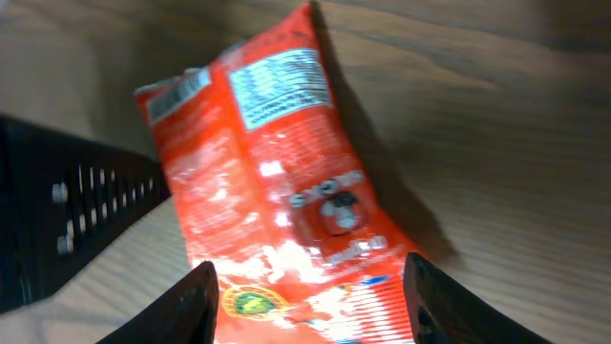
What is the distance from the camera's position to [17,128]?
10.5 centimetres

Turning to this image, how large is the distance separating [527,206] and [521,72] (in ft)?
0.195

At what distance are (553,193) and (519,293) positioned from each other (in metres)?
0.046

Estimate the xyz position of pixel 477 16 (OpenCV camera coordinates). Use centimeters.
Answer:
(8.1, -7.1, 14.1)

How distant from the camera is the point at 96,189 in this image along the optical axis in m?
0.128

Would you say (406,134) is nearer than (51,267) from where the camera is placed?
No

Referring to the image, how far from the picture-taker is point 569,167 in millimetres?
130

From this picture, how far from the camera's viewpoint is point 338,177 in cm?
13.2

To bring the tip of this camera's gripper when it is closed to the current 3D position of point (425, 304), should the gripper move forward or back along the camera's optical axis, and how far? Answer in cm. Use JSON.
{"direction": "back", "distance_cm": 1.7}

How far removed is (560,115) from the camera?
13.1 centimetres

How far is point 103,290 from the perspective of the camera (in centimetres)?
21.0

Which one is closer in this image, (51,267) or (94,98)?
(51,267)

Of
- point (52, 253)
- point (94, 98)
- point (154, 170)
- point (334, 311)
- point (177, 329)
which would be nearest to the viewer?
point (177, 329)

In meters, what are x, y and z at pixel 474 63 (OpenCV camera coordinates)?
(0.079, -0.049, 0.142)

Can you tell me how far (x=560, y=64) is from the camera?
13.1 cm

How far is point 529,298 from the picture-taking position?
0.439 ft

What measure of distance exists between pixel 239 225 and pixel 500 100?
0.432 ft

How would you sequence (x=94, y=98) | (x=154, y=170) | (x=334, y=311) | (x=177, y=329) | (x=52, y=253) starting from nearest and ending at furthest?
(x=177, y=329)
(x=52, y=253)
(x=334, y=311)
(x=154, y=170)
(x=94, y=98)

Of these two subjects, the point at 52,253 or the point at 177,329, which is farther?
the point at 52,253

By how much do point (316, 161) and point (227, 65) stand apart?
6.2cm

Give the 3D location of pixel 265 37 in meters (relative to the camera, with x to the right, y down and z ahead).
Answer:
(-0.017, -0.062, 0.145)

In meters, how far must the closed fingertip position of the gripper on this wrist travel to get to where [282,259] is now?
0.044

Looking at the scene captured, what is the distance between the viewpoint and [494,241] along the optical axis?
0.453ft

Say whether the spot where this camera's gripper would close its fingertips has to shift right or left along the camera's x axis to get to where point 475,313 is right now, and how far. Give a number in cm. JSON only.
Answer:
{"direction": "right", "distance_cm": 3.4}

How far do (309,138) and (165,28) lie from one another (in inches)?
5.28

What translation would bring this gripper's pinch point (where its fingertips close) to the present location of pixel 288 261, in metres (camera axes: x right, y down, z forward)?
(-0.006, 0.005, 0.042)

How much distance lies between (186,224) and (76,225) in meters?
0.046
